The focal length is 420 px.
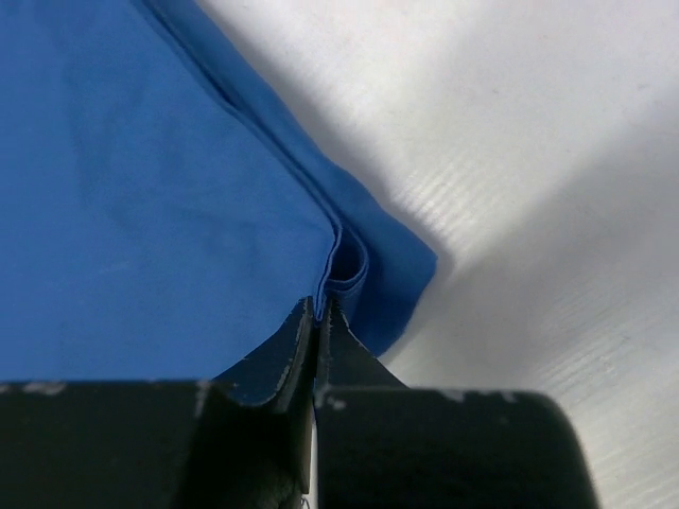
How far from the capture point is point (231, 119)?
0.534ft

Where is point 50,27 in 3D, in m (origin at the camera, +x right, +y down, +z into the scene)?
(-0.126, -0.102, 0.181)

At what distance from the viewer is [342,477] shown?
2.9 centimetres

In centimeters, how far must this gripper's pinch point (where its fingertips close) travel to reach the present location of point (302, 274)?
2.2

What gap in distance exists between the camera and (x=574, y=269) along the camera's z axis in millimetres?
160

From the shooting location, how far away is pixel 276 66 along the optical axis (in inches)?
7.78

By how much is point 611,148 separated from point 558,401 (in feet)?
0.328

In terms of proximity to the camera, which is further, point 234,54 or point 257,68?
point 257,68

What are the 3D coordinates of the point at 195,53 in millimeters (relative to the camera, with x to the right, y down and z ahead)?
(-57, -83, 167)

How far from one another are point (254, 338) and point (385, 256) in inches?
2.63

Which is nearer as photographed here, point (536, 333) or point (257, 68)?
point (536, 333)

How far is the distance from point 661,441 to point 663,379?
24 millimetres

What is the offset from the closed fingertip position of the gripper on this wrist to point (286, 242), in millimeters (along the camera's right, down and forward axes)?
(-15, -24, 17)

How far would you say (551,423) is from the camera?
0.031m

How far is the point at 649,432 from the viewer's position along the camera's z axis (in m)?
0.157

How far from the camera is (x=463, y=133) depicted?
16.9cm

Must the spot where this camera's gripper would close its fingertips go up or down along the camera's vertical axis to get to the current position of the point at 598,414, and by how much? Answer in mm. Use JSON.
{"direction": "down", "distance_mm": 44}

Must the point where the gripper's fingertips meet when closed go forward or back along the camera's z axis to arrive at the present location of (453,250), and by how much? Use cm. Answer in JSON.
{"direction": "forward", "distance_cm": 2.7}

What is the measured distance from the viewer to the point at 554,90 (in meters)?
0.156

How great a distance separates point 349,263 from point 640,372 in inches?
4.62

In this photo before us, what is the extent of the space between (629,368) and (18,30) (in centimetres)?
29.5

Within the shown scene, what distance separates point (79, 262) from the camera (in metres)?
0.197

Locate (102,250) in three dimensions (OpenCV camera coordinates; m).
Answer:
(-0.109, -0.004, 0.192)

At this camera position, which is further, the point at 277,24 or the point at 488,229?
the point at 277,24

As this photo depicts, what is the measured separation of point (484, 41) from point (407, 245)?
8.6 cm
